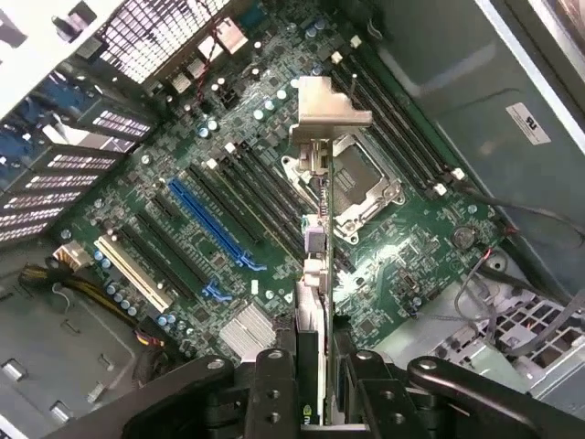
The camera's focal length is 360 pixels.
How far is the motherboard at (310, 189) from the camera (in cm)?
32.5
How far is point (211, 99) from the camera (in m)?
0.31
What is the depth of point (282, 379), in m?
0.09
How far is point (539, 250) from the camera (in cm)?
31.2
